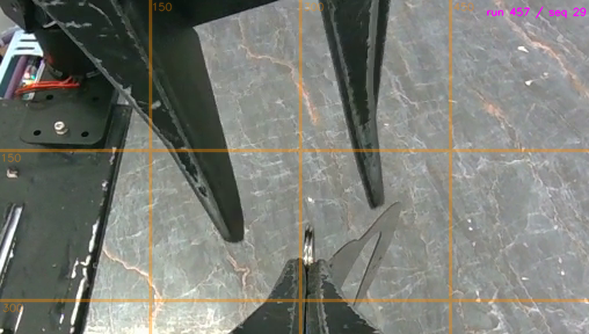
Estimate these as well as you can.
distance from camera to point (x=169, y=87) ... 134 millimeters.
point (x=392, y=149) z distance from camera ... 441 millimeters.
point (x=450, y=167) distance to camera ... 431 millimeters.
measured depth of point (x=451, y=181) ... 423 millimeters.
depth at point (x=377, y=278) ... 371 millimeters.
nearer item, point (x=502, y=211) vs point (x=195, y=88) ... Point (x=195, y=88).
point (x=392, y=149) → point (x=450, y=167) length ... 52 millimeters.
